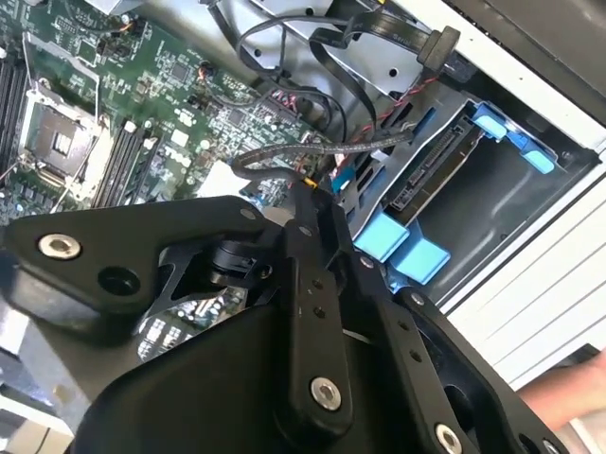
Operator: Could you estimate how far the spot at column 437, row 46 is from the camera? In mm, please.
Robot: Around 123 mm
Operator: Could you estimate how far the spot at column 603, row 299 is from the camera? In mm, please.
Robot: Around 405 mm
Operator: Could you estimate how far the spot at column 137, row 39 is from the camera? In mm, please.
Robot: Around 310 mm
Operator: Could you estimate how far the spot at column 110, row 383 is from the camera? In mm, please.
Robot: Around 63 mm
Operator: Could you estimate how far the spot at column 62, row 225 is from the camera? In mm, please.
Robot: Around 75 mm
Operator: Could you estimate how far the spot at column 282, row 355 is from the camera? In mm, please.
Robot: Around 73 mm
